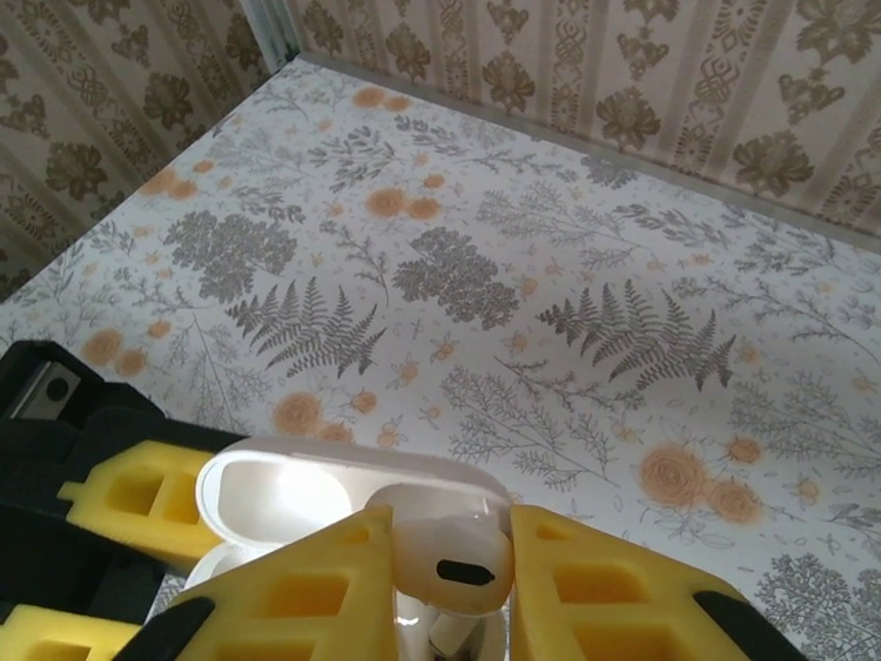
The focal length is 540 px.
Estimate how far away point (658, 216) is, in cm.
50.4
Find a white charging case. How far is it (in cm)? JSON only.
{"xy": [270, 489], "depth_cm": 9.6}
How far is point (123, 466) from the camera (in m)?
0.11
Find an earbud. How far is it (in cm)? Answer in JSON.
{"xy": [454, 561], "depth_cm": 8.4}
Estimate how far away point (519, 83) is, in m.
0.59
